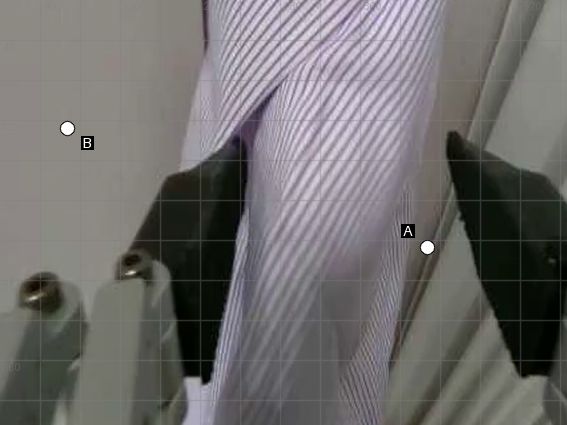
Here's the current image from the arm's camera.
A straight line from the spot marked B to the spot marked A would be 52.6 centimetres long.
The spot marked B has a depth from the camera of 36.9 centimetres.
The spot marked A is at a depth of 68.3 centimetres.
